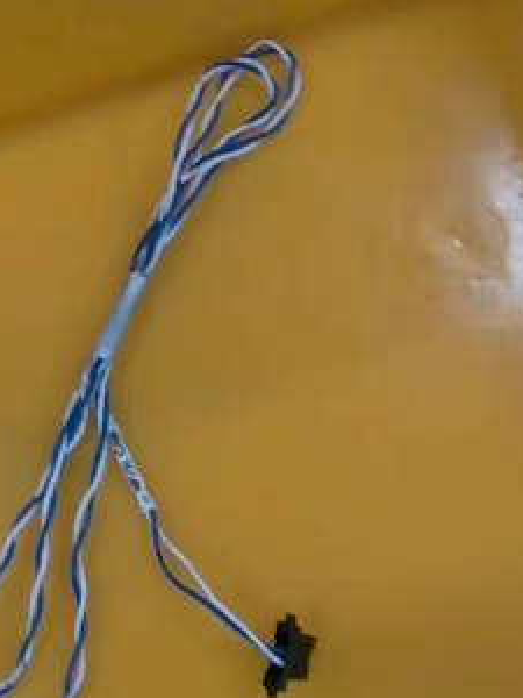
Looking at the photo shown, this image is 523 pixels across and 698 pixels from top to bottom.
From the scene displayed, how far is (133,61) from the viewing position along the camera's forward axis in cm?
18.6

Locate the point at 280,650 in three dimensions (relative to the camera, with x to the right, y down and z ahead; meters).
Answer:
(0.004, 0.060, 0.181)

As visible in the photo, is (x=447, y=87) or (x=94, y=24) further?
(x=447, y=87)

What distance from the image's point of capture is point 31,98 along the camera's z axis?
7.30 inches

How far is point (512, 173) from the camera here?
201 millimetres

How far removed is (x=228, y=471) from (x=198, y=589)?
2.4 centimetres

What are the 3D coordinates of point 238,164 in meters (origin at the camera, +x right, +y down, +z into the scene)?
(-0.005, -0.039, 0.196)

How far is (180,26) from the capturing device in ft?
0.591

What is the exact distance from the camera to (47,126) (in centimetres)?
19.3

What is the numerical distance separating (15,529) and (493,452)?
9.9 cm

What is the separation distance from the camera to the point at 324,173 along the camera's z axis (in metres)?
0.198

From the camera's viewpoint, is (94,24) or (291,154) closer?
(94,24)

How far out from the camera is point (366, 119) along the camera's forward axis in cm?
20.0

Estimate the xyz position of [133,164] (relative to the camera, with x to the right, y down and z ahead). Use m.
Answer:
(-0.027, -0.039, 0.194)

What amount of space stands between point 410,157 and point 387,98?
1.4 centimetres

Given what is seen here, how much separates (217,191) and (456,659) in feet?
0.357

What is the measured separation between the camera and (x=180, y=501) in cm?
18.5

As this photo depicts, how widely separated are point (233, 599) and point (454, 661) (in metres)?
0.047

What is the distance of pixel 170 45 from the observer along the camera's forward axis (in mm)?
185

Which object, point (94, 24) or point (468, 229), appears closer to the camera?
point (94, 24)

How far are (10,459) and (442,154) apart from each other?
0.112 meters
